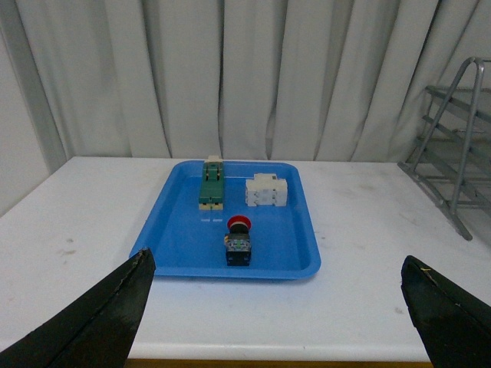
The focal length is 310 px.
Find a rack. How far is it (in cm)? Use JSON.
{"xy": [466, 105], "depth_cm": 54.0}
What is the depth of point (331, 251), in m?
0.490
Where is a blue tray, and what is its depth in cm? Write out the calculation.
Position in the image: (182, 235)
Opposite edges: (148, 217), (310, 222)
Size in the image = √((310 - 148)² + (222 - 217)²) = 162 px
Real size ≈ 26.8 cm
Depth = focal length · real size / size in the image = 310 · 26.8 / 162 = 51.3 cm
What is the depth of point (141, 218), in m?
0.558
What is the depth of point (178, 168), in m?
0.661
